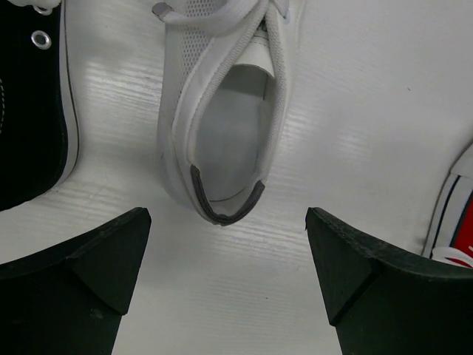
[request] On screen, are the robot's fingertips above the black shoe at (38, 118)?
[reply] no
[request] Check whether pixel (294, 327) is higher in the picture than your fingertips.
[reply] no
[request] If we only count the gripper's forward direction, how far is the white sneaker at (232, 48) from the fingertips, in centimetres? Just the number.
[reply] 4.8
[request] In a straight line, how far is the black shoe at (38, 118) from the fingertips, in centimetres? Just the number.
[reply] 11.0
